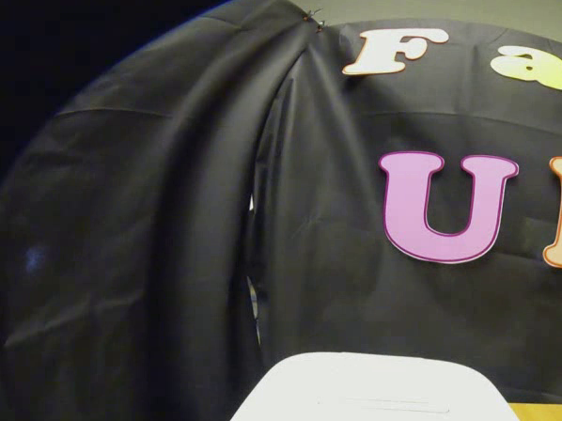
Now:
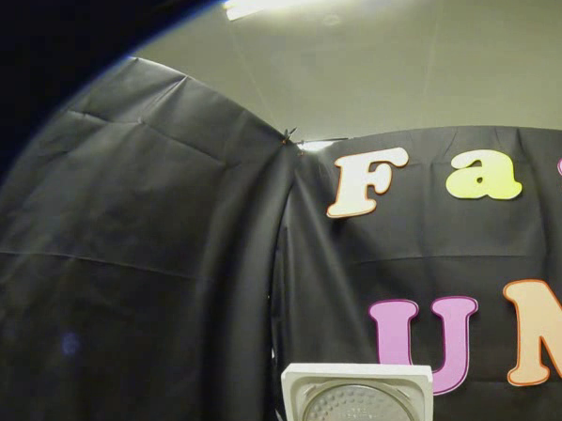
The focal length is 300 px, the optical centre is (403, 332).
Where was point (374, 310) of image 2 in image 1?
[387, 161]
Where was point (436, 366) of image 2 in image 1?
[457, 229]
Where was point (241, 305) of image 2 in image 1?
[221, 149]
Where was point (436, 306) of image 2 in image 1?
[468, 163]
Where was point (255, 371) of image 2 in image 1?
[227, 223]
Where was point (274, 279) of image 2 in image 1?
[267, 126]
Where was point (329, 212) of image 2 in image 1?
[345, 70]
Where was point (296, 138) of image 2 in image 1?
[319, 17]
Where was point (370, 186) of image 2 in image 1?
[400, 53]
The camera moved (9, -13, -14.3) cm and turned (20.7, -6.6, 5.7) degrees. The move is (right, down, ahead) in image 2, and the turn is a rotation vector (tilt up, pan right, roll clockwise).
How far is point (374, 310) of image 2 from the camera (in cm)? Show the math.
Match in image 1: (387, 161)
Lens distortion: too large to triangulate
Depth ~ 83.3 cm
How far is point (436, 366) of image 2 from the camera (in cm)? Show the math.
Match in image 1: (457, 229)
Lens distortion: too large to triangulate
Depth ~ 77.7 cm
